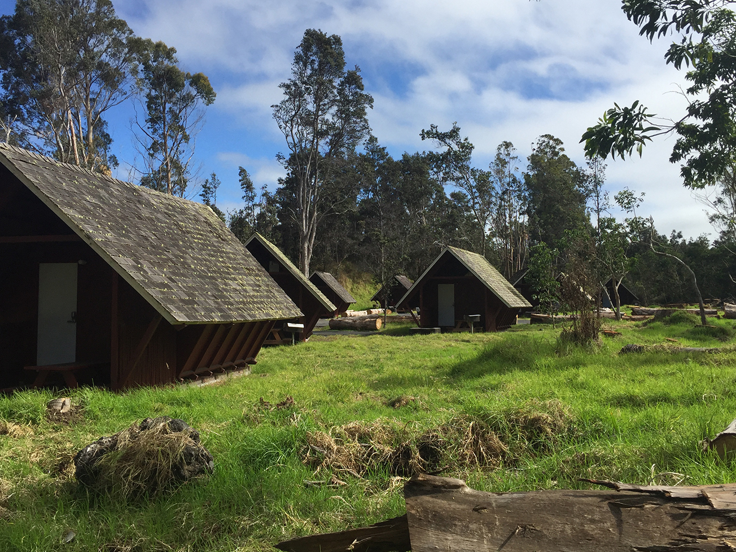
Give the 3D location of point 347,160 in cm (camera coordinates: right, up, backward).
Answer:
(-153, 887, -4098)

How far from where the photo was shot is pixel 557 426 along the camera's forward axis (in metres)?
5.73

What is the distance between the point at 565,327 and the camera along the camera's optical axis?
14408 mm

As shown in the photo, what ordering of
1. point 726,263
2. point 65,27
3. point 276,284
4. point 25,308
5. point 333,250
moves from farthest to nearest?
point 333,250, point 726,263, point 65,27, point 276,284, point 25,308

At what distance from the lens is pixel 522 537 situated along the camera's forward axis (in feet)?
9.23

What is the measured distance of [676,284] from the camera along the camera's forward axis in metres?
44.4

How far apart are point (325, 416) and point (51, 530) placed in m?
3.20

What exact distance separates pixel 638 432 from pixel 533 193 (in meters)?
52.5

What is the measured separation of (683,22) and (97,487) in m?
8.73

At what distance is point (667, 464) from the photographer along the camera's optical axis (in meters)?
4.51

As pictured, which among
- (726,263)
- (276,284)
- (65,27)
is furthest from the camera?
(726,263)

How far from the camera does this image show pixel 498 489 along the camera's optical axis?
14.1ft

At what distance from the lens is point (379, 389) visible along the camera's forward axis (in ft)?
31.7

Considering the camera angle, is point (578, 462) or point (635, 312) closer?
point (578, 462)

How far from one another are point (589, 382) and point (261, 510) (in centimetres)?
633

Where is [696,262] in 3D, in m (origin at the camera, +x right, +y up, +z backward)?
(27.11, 1.15, -44.11)

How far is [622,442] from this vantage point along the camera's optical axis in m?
5.17

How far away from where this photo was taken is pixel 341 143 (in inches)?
1485

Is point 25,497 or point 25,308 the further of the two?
point 25,308

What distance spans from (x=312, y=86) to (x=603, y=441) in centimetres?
3464

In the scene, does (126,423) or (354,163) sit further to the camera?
(354,163)

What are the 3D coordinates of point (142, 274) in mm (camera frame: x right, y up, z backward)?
(-3716, 27, -8941)

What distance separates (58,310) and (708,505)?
11.0 meters
